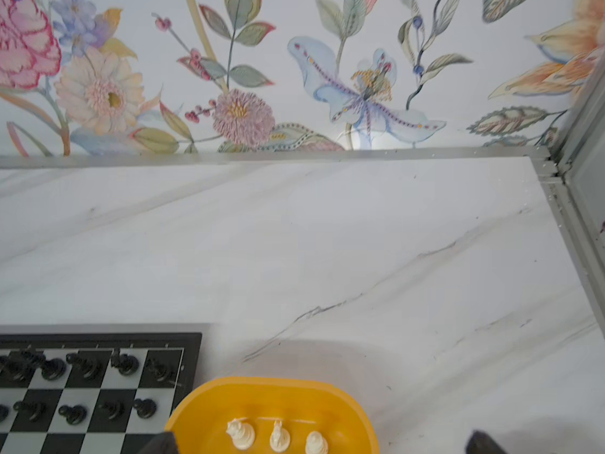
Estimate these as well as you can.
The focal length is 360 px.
Which horizontal side of the white chessmen at x=241, y=432 does the robot's hand occupy in the photo? Return JSON. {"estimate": "right"}
Does a forward translation of 6 centimetres carry the gripper's fingertips past the point level with the yellow tray at x=309, y=405? Return JSON. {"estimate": false}
Imagine sliding the yellow tray at x=309, y=405 to where the white chessmen at x=241, y=432 is: how far left/right, up/down and forward/back does it go, by the camera's axes? In cm, please. No need to be exact. Positive means right and up and forward. Return JSON. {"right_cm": -6, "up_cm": -2, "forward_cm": -1}
